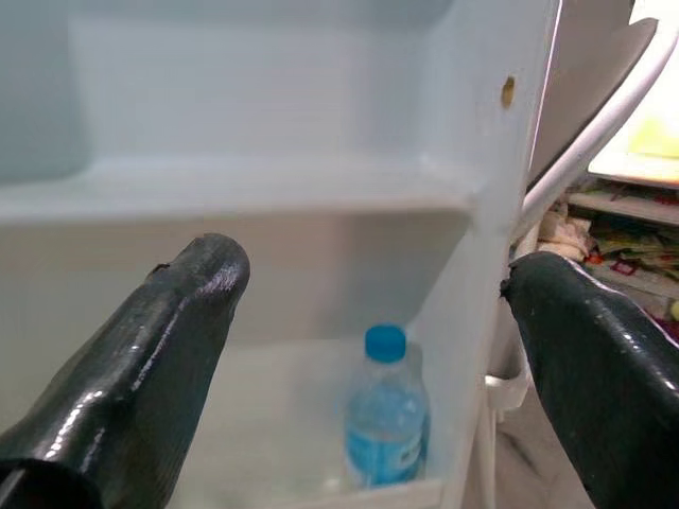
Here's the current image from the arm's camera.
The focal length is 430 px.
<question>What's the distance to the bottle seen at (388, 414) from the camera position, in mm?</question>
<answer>321 millimeters</answer>
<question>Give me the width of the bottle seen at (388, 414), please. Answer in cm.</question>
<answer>6.4 centimeters</answer>
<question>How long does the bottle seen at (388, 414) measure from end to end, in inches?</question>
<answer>4.8 inches</answer>
